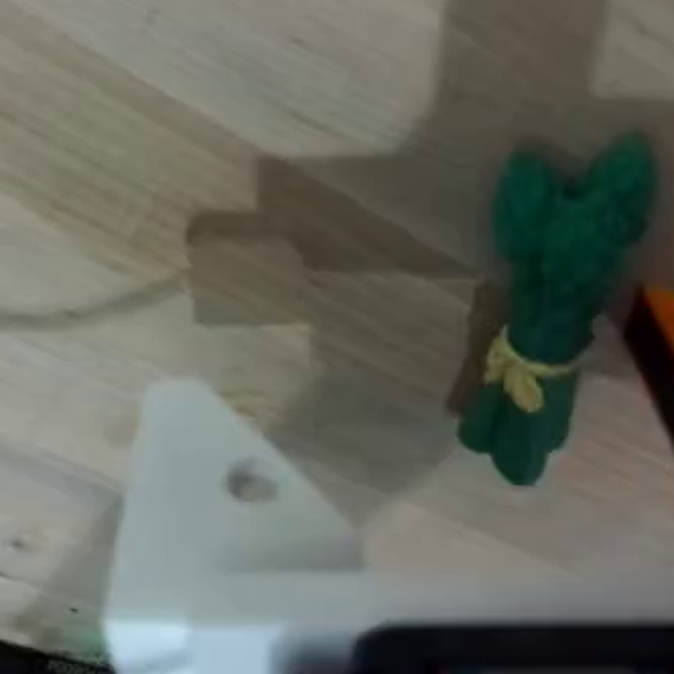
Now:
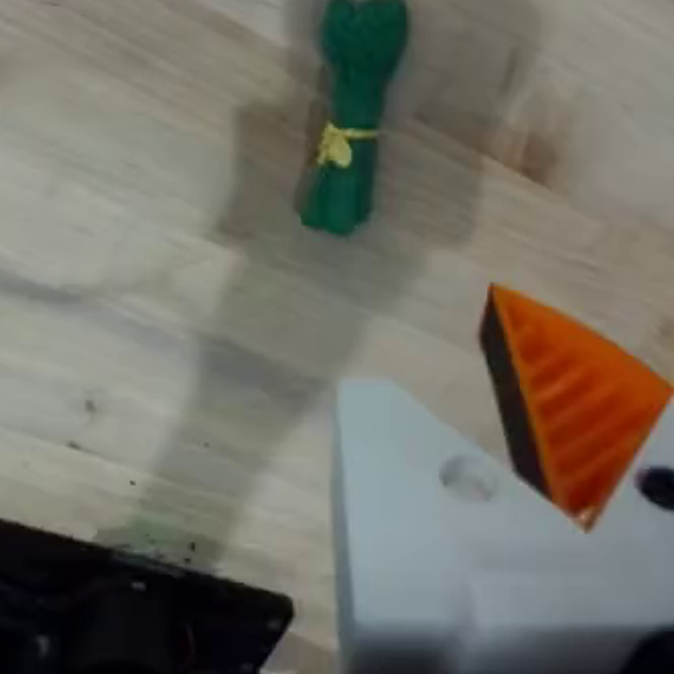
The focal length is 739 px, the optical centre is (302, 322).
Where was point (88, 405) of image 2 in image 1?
[15, 542]
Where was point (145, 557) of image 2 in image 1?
[88, 665]
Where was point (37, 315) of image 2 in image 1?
out of view
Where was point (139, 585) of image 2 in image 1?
out of view
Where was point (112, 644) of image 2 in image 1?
out of view
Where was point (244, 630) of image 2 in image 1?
out of view
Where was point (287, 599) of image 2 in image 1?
out of view
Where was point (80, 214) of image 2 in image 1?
out of view
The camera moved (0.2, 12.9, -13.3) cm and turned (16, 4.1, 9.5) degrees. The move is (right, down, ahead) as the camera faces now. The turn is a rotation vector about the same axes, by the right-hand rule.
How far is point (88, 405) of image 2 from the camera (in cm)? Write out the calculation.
Same point in image 1: (15, 542)
Lens distortion: small
Corrected for the turn = (15, 542) rotated by (-16, -4.1, -9.5) degrees = (-29, 867)
Parallax in y = 867 - 405 = 462 px
Pixels from centre = 867 - 322 = 545 px
Depth = (focal length × move down - pixels from centre × move ahead) / parallax = (739 × 12.9 - 545 × (-13.3)) / 462 = (9533.1 - (-7248.5)) / 462 = 16781.6 / 462 = 36.3 cm
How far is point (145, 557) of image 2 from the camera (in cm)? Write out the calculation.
Same point in image 1: (88, 665)
Lens distortion: small
Corrected for the turn = (88, 665) rotated by (-16, -4.1, -9.5) degrees = (71, 1021)
Parallax in y = 1021 - 557 = 464 px
Pixels from centre = 1021 - 322 = 699 px
Depth = (focal length × move down - pixels from centre × move ahead) / parallax = (739 × 12.9 - 699 × (-13.3)) / 464 = (9533.1 - (-9296.7)) / 464 = 18829.8 / 464 = 40.6 cm
